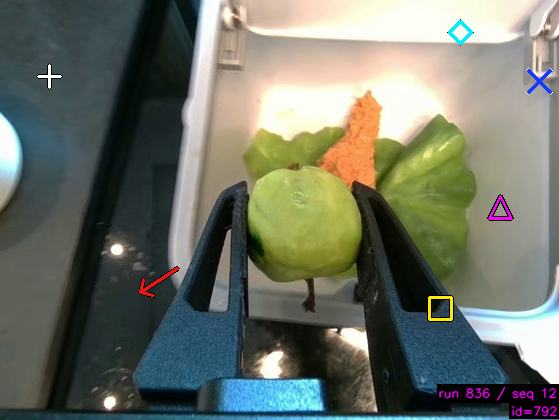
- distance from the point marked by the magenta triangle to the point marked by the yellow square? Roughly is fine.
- about 0.14 metres
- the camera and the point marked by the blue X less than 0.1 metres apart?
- nope
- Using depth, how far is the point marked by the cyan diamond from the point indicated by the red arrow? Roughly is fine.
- about 0.24 metres
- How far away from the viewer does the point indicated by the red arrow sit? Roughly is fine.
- about 0.26 metres
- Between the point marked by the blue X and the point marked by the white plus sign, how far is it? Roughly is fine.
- about 0.32 metres
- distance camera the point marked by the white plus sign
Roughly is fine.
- about 0.29 metres
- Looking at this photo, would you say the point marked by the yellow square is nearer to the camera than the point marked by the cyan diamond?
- yep
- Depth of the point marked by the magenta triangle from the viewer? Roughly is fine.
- about 0.19 metres
